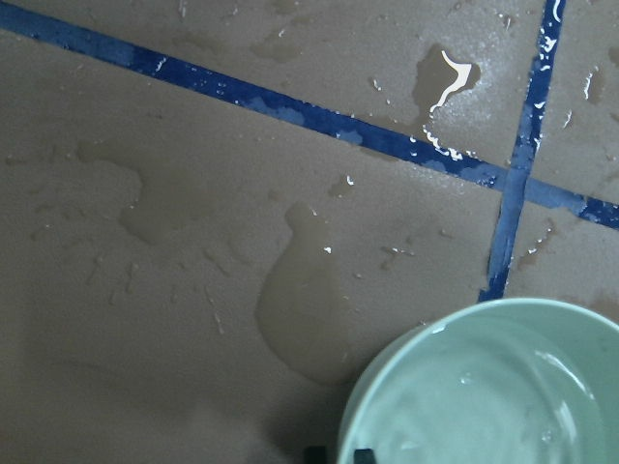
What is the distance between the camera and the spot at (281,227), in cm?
That's 17.2 centimeters.
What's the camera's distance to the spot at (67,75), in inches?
Approximately 6.5 inches.
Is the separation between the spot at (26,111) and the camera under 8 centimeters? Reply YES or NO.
NO
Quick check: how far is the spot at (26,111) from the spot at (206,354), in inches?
I'd say 4.3 inches.
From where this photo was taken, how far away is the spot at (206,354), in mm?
Close to 164 millimeters.
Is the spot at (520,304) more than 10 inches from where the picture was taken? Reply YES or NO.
NO
